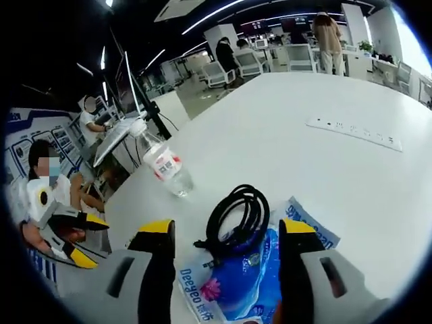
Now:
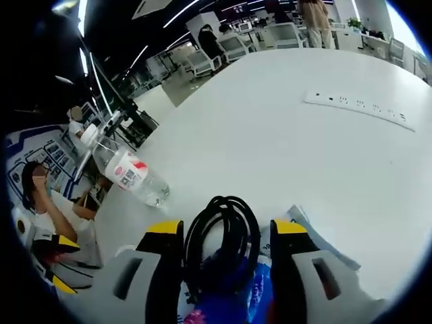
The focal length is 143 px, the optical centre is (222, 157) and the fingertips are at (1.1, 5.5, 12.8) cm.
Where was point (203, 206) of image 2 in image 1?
[225, 195]
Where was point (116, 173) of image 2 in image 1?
[157, 162]
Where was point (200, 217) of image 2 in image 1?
[221, 204]
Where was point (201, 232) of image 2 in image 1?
[220, 216]
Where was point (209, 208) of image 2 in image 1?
[231, 196]
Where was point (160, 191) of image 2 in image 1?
[186, 183]
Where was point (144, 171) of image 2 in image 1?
[179, 165]
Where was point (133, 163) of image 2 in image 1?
[172, 156]
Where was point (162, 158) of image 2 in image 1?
[185, 157]
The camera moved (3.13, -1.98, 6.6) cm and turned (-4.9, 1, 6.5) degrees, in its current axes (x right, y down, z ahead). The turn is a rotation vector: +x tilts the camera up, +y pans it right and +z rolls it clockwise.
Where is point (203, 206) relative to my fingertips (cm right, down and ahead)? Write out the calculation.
Match in image 1: (225, 195)
Lens distortion: too large to triangulate
Estimated depth ≈ 19.1 cm
Right of the camera ≈ -2.7 cm
Down from the camera ≈ 6.9 cm
Offset = (right, down, depth) - fingertips = (-2.7, 6.9, 19.1) - (1.1, 5.5, 12.8) = (-3.8, 1.4, 6.3) cm
Between the fingers? no
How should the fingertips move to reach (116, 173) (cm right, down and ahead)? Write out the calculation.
Match in image 1: (157, 162)
Lens distortion: too large to triangulate
Estimated depth ≈ 15.2 cm
Right of the camera ≈ -14.2 cm
Down from the camera ≈ 2.2 cm
Offset = (right, down, depth) - fingertips = (-14.2, 2.2, 15.2) - (1.1, 5.5, 12.8) = (-15.3, -3.3, 2.4) cm
Between the fingers? no
